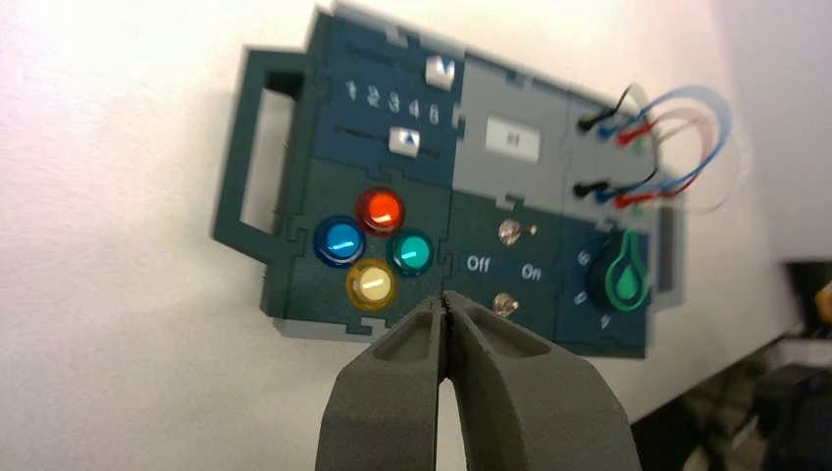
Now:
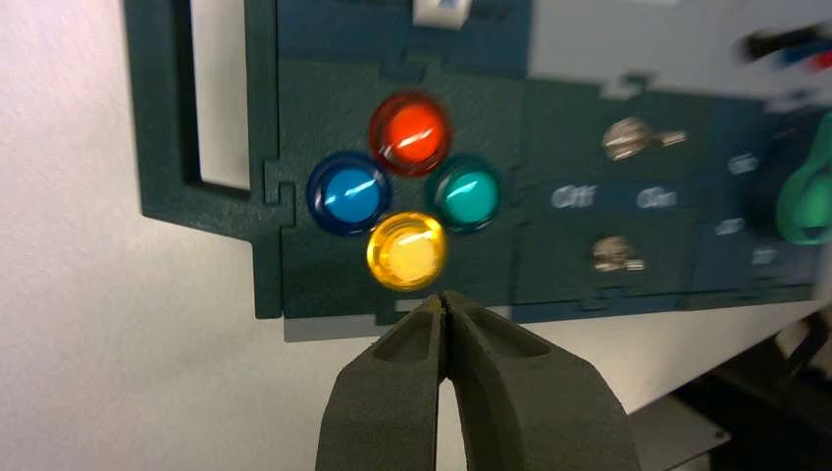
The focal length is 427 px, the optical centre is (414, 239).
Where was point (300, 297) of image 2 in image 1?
[299, 305]
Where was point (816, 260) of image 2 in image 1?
[644, 330]
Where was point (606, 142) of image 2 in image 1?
[501, 234]
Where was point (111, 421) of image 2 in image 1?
[91, 433]
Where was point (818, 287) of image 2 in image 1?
[647, 349]
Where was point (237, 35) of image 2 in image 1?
[266, 148]
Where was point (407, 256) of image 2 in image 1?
[372, 287]
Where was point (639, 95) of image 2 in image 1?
[517, 209]
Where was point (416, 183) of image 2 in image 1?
[381, 240]
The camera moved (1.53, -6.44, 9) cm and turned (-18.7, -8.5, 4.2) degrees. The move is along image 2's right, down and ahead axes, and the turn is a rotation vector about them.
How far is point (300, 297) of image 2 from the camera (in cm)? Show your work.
Same point in image 1: (299, 305)
Lens distortion: small
Without the rotation = (299, 305) rotated by (18.7, 8.5, -4.2) degrees = (365, 170)
Disparity in y = 170 - 297 = -127 px
Pixels from centre = 170 - 239 = -69 px
Depth = (focal length × move down - pixels from centre × move ahead) / disparity = (427 × (-6.44) - (-69) × 9) / (-127) = (-2749.88 - (-621)) / (-127) = -2128.88 / (-127) = 16.8 cm
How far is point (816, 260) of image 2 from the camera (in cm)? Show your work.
Same point in image 1: (644, 330)
Lens distortion: small
Without the rotation = (644, 330) rotated by (18.7, 8.5, -4.2) degrees = (732, 170)
Disparity in y = 170 - 260 = -90 px
Pixels from centre = 170 - 239 = -69 px
Depth = (focal length × move down - pixels from centre × move ahead) / disparity = (427 × (-6.44) - (-69) × 9) / (-90) = (-2749.88 - (-621)) / (-90) = -2128.88 / (-90) = 23.7 cm
